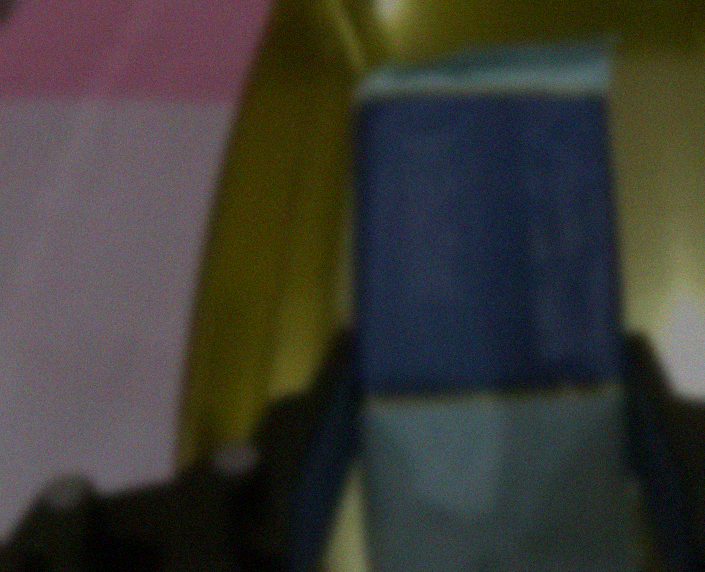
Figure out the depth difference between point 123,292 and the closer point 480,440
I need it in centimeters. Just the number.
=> 12.2
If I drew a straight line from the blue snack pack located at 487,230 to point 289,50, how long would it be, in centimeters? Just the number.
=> 11.8
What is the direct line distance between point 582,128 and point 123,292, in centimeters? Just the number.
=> 18.2
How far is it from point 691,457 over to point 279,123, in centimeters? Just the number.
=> 15.5
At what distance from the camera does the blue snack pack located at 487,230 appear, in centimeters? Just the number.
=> 10.5
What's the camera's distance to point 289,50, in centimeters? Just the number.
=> 19.0
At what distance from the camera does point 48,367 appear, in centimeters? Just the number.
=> 22.4
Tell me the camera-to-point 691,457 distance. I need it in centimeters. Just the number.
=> 7.3
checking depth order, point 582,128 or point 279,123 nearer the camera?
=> point 582,128
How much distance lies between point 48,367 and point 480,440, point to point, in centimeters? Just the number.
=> 19.4
